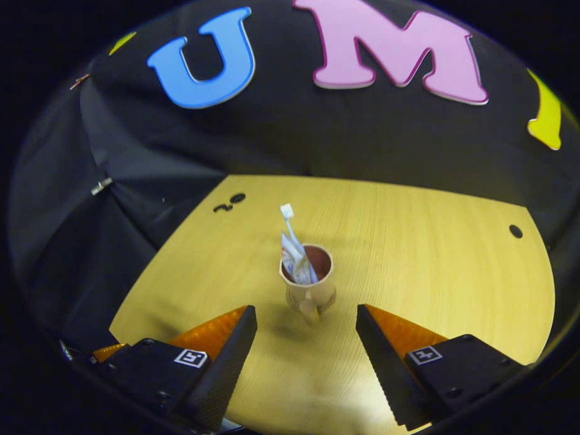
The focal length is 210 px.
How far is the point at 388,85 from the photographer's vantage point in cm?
27.1

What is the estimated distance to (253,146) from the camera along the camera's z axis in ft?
1.773

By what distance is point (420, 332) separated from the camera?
80 mm

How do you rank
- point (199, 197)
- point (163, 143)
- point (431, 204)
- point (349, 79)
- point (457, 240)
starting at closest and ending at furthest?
1. point (349, 79)
2. point (457, 240)
3. point (431, 204)
4. point (163, 143)
5. point (199, 197)

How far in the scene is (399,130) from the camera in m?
0.355

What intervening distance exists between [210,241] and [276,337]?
0.324 meters

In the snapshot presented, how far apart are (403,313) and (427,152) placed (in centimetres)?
40.5

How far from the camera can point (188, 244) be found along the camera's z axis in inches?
19.68

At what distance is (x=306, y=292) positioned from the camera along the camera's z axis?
0.242 meters

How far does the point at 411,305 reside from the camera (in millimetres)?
267

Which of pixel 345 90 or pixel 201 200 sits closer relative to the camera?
pixel 345 90

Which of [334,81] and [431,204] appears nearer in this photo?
[334,81]

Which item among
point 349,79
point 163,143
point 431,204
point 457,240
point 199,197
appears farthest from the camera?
point 199,197

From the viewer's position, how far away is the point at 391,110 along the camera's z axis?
321 mm

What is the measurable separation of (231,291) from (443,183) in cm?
61.7

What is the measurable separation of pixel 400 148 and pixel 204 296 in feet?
1.901

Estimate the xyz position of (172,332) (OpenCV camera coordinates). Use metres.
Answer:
(-0.253, 0.266, 0.299)

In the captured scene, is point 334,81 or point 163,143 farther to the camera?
point 163,143

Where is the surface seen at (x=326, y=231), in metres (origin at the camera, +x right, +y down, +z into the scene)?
(0.082, 0.035, 0.447)

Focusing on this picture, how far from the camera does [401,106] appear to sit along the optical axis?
303 mm

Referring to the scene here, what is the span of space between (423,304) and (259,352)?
0.296 metres

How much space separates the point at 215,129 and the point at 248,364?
0.628 metres

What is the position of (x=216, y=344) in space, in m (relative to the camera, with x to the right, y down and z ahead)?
(-0.042, 0.079, 0.085)
